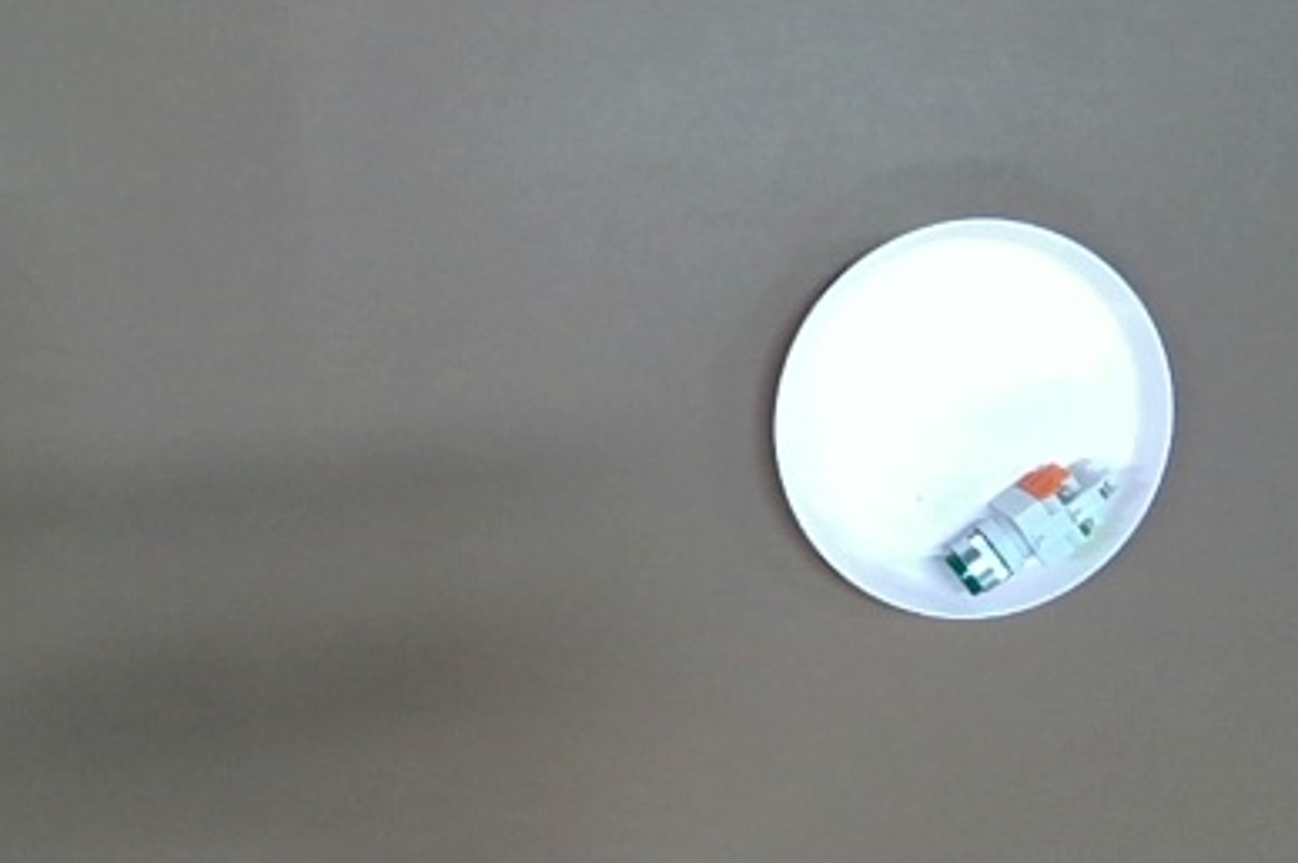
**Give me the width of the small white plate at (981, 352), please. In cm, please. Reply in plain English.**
The small white plate at (981, 352) has a width of 18.5 cm.

